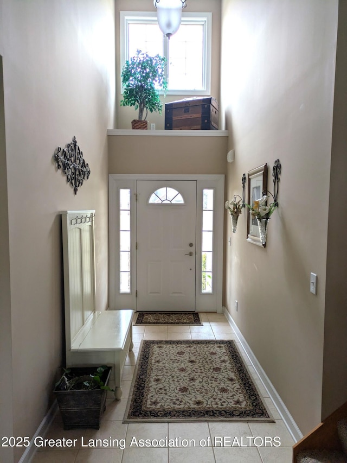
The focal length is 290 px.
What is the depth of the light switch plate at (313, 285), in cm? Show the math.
Opposite edges: (313, 273), (313, 294)
Real size: about 12.4 cm
Size in pixels = 294 - 273 = 21 px
Distance = focal length * real size / size in pixels = 290 * 12.4 / 21 = 171.2 cm
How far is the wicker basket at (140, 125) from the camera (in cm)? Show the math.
Opposite edges: (131, 124), (147, 124)
Real size: about 23.9 cm
Size in pixels = 147 - 131 = 16 px
Distance = focal length * real size / size in pixels = 290 * 23.9 / 16 = 433.2 cm
